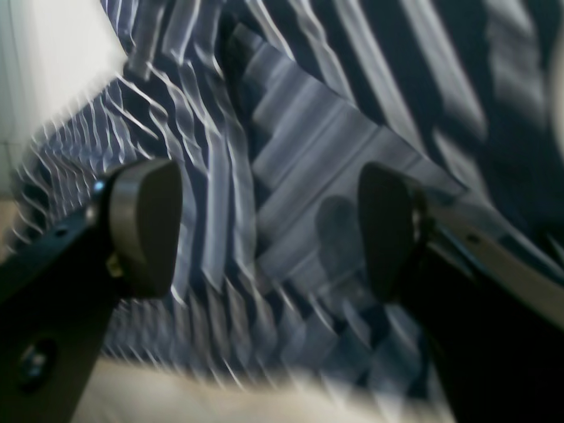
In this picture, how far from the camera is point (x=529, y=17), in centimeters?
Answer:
About 14.0 centimeters
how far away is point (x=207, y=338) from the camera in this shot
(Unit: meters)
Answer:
About 0.284 meters
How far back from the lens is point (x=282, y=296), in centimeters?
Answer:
About 23.2 centimeters
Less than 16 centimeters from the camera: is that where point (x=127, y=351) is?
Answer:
No
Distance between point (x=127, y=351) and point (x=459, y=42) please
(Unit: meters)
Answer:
About 0.423 meters
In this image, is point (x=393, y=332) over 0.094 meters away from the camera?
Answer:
Yes
